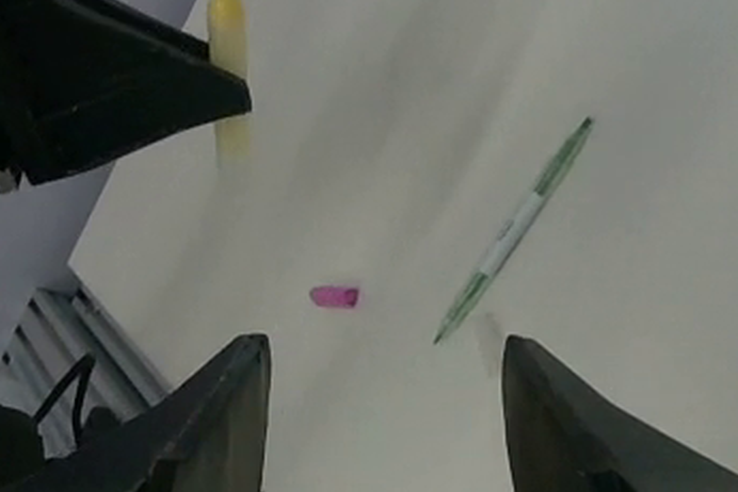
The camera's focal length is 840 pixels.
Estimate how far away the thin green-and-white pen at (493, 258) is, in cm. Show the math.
Real span ~ 14.0 cm
Opposite edges: (435, 343), (592, 117)
Span in pixels = sqrt((592 - 435)**2 + (343 - 117)**2) = 275 px
Depth = focal length * real span / span in pixels = 840 * 14.0 / 275 = 42.8 cm
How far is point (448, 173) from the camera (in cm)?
47.0
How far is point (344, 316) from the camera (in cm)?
49.4
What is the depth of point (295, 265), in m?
0.539
